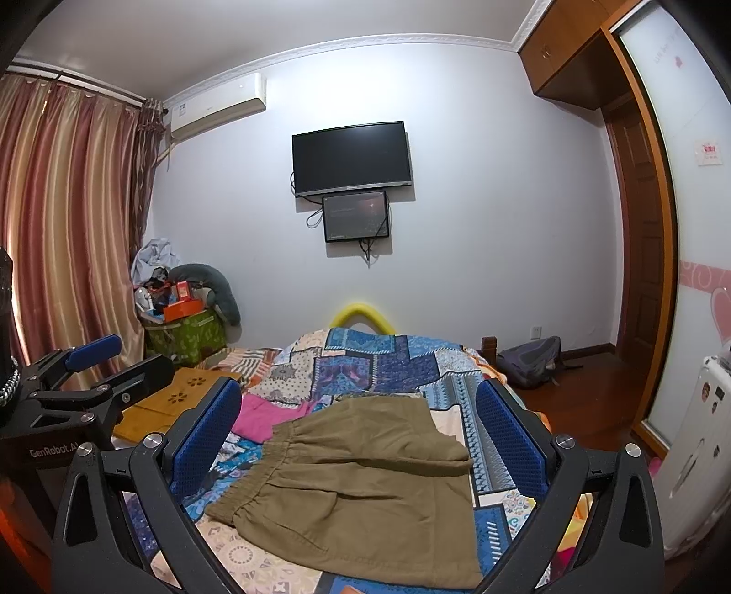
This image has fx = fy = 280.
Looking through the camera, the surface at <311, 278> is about 1.79 metres away.
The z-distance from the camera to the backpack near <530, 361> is 1.45 metres.
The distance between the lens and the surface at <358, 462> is 0.42 metres.
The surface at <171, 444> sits 0.07 metres from the camera.
